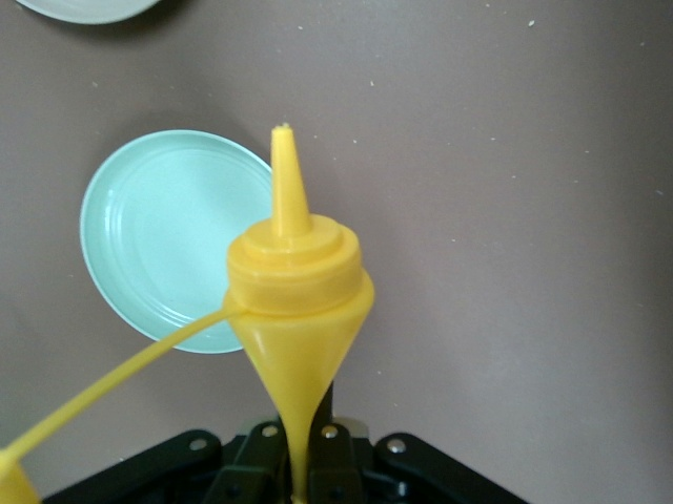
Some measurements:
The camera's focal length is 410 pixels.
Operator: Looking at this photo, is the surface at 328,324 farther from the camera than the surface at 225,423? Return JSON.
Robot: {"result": false}
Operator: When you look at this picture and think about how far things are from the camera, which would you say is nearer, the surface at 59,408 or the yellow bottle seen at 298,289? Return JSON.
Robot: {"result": "yellow bottle seen at 298,289"}
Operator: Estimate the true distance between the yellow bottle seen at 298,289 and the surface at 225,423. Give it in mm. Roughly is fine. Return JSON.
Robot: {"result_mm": 384}
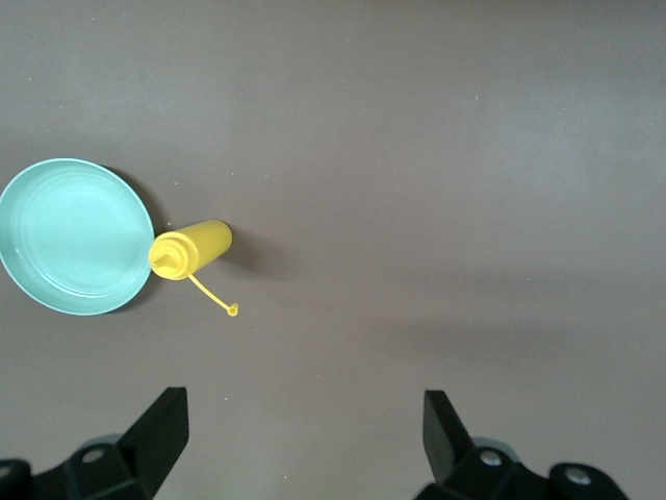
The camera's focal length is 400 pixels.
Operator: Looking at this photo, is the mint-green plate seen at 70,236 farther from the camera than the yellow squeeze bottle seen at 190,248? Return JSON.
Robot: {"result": true}
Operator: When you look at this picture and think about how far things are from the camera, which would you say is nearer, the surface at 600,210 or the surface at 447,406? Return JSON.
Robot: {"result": "surface at 447,406"}
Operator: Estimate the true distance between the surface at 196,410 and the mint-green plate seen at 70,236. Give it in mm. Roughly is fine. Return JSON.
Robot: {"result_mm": 291}
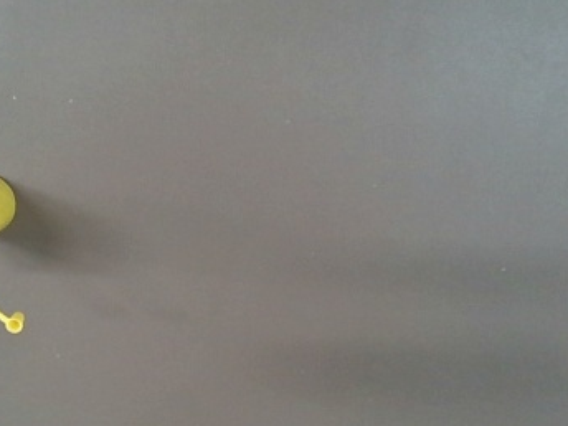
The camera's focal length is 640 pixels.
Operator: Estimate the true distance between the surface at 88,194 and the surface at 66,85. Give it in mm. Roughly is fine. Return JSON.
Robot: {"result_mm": 84}
